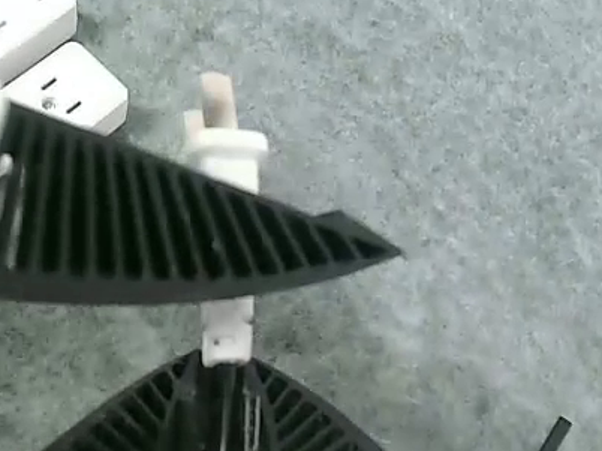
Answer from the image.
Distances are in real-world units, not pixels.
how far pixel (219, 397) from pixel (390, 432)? 137 millimeters
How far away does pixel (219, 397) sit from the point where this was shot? 119 millimeters
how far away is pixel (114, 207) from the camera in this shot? 81 millimeters
